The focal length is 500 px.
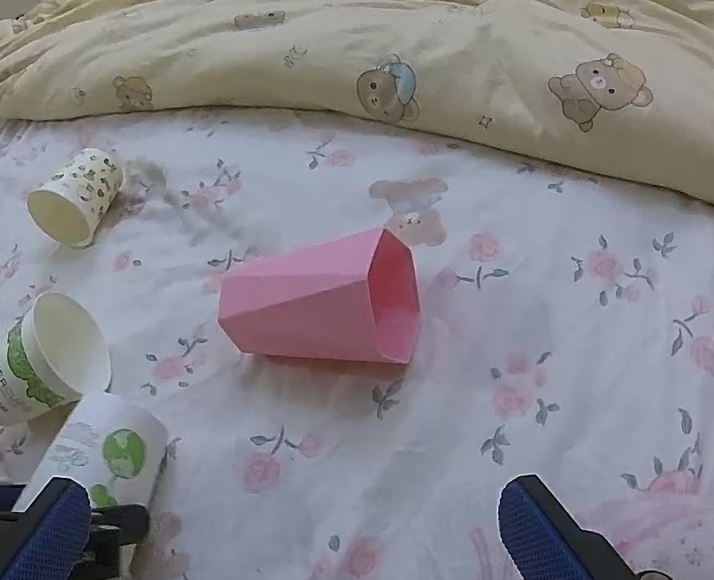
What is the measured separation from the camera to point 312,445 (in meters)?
0.25

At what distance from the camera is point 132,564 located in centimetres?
21.9

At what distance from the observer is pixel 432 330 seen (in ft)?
0.88

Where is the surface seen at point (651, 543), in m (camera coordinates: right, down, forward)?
(0.126, 0.099, 0.161)

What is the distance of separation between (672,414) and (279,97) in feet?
1.22

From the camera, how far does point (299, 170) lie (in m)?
0.37

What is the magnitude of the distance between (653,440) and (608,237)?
0.13 metres

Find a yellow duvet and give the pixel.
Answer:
(476,3)

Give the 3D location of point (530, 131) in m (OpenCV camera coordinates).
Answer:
(0.120, -0.109, 0.317)

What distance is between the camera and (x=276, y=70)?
387 mm

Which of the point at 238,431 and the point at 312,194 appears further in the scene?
the point at 312,194

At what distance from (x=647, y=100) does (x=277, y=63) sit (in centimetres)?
28.4

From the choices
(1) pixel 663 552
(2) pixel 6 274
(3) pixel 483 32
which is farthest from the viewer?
(2) pixel 6 274

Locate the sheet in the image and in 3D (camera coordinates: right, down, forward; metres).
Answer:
(394, 529), at (0.019, 0.107, 0.208)

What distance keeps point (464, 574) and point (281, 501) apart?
99 mm

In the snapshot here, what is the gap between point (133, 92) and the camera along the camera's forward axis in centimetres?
46.8

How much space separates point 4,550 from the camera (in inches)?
2.60

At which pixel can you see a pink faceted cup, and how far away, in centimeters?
[325, 306], 23.5 centimeters

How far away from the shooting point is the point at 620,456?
0.19 metres

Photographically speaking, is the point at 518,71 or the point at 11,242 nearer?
the point at 518,71
